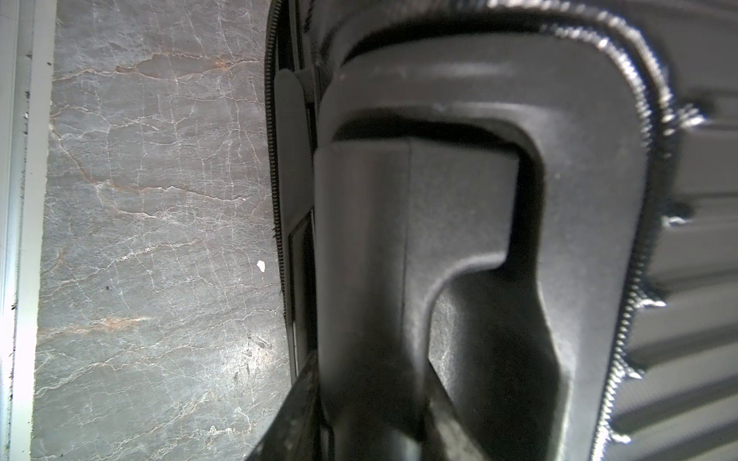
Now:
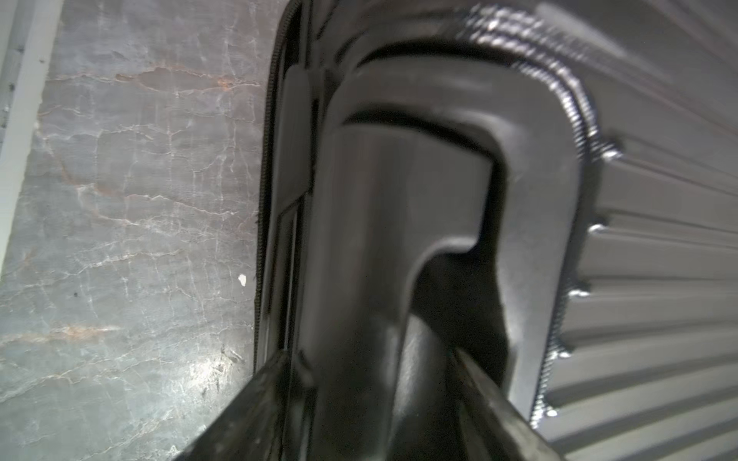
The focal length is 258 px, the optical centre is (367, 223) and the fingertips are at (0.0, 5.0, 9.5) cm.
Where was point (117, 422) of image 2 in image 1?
[160, 404]
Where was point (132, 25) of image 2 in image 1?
[125, 13]
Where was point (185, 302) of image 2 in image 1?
[208, 290]
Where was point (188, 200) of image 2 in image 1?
[200, 189]
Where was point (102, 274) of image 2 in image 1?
[128, 267]
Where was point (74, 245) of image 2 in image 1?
[99, 241]
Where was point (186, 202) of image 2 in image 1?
[198, 191]
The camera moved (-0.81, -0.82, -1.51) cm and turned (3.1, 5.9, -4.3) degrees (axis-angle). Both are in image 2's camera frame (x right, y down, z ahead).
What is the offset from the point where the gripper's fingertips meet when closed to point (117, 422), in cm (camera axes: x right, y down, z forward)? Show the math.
In image 1: (160, 404)
Lens distortion: small
With the camera's turn undone = (160, 404) rotated by (-3.1, -5.9, 4.3) degrees = (86, 426)
Parallax in x = 86 - 117 = -31 px
Pixels from centre = 86 - 367 = -281 px
Depth = (focal length * move right - pixels from centre * move ahead) / parallax = (258 * (-0.81) - (-281) * (-1.51)) / (-31) = (-208.98 - 424.31) / (-31) = -633.29 / (-31) = 20.4 cm
Right of the camera: about -19.8 cm
Down from the camera: about 14.8 cm
Offset = (right, down, depth) - fingertips = (-19.8, 14.8, 20.4) - (0.0, 5.0, 9.5) = (-19.8, 9.8, 10.9) cm
Between the fingers? no
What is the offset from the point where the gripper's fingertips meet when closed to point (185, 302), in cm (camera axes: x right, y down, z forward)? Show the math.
In image 1: (208, 290)
Lens distortion: small
With the camera's turn undone = (208, 290) rotated by (-3.1, -5.9, 4.3) degrees = (160, 296)
Parallax in x = 160 - 185 = -25 px
Pixels from centre = 160 - 367 = -207 px
Depth = (focal length * move right - pixels from centre * move ahead) / parallax = (258 * (-0.81) - (-207) * (-1.51)) / (-25) = (-208.98 - 312.57) / (-25) = -521.55 / (-25) = 20.9 cm
Right of the camera: about -14.8 cm
Down from the camera: about 6.0 cm
Offset = (right, down, depth) - fingertips = (-14.8, 6.0, 20.9) - (0.0, 5.0, 9.5) = (-14.8, 1.0, 11.4) cm
Between the fingers? no
